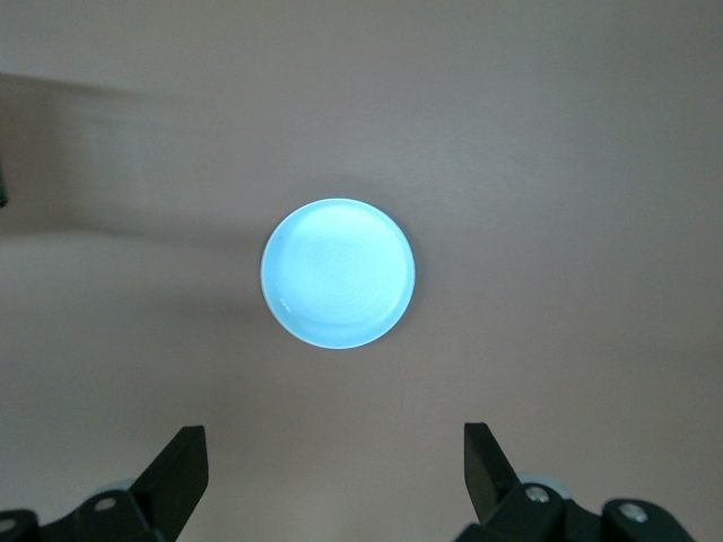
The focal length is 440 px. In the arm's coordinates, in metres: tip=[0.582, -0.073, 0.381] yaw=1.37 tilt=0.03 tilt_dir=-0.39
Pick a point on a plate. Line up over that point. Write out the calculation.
Plate: at (337, 260)
Where the gripper would land: (354, 276)
Error right in the image: about -0.020 m
Error up in the image: about 0.019 m
Image right, in the arm's axes = (cos(yaw), sin(yaw)) = (cos(1.37), sin(1.37)) = (0.199, 0.980)
Image up, in the arm's axes = (-sin(yaw), cos(yaw)) = (-0.980, 0.199)
Move = error right * image right + error up * image up = -0.020 * (0.199, 0.980) + 0.019 * (-0.980, 0.199) = (-0.023, -0.016) m
Target = tip + move = (0.582, -0.073) + (-0.023, -0.016) = (0.559, -0.089) m
Length of the move = sqrt((-0.023)^2 + (-0.016)^2) = 0.028 m
Lined up before the move (within 0.02 m)? 0.028 >= 0.02, so no
